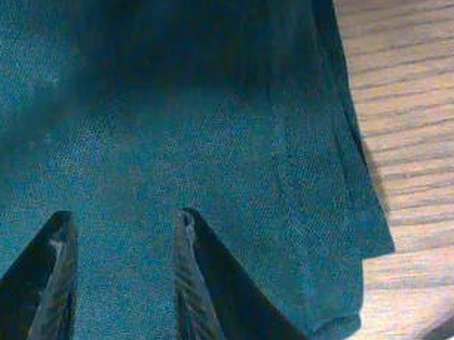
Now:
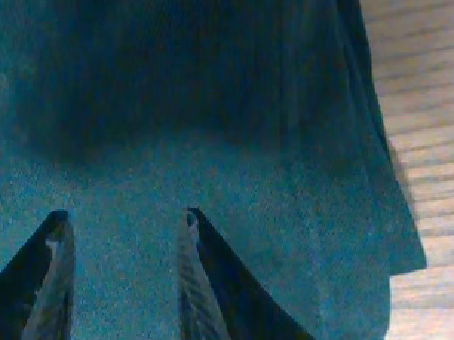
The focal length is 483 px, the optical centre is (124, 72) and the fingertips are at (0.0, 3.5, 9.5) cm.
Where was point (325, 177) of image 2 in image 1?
[307, 173]
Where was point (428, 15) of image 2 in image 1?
[396, 33]
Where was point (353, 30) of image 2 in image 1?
[331, 48]
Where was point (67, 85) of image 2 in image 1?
[83, 94]
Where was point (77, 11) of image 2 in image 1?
[97, 30]
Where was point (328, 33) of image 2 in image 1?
[309, 51]
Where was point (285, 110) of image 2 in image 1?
[273, 116]
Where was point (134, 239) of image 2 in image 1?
[141, 228]
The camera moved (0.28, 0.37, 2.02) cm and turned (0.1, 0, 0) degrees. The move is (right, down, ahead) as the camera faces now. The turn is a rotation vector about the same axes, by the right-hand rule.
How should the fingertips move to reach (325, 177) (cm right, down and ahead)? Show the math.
In image 1: (307, 173)
Lens distortion: small
Corrected for the turn = (307, 173) rotated by (-0.1, 0, 0) degrees = (307, 174)
Disparity in x = 307 - 325 = -18 px
Pixels from centre = 307 - 124 = 183 px
Depth = (focal length * move right - pixels from centre * move ahead) / disparity = (483 * 0.28 - 183 * 2.02) / (-18) = (135.24 - 369.66) / (-18) = -234.42 / (-18) = 13.0 cm
Right of the camera = (x - centre x) * depth / focal length = (325 - 124) * 13.0 / 483 = 5.4 cm
Down from the camera = (y - centre y) * depth / focal length = (177 - 72) * 13.0 / 483 = 2.8 cm
From the fingertips = (right, down, depth) - fingertips = (5.4, 2.8, 13.0) - (0.0, 3.5, 9.5) = (5.4, -0.7, 3.5) cm
Between the fingers? no
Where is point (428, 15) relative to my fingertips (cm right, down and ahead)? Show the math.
In image 1: (396, 33)
Lens distortion: small
Corrected for the turn = (396, 33) rotated by (-0.1, 0, 0) degrees = (396, 34)
Disparity in x = 396 - 428 = -32 px
Pixels from centre = 396 - 124 = 272 px
Depth = (focal length * move right - pixels from centre * move ahead) / disparity = (483 * 0.28 - 272 * 2.02) / (-32) = (135.24 - 549.44) / (-32) = -414.2 / (-32) = 12.9 cm
Right of the camera = (x - centre x) * depth / focal length = (428 - 124) * 12.9 / 483 = 8.1 cm
Down from the camera = (y - centre y) * depth / focal length = (15 - 72) * 12.9 / 483 = -1.5 cm
From the fingertips = (right, down, depth) - fingertips = (8.1, -1.5, 12.9) - (0.0, 3.5, 9.5) = (8.1, -5.0, 3.4) cm
Between the fingers? no
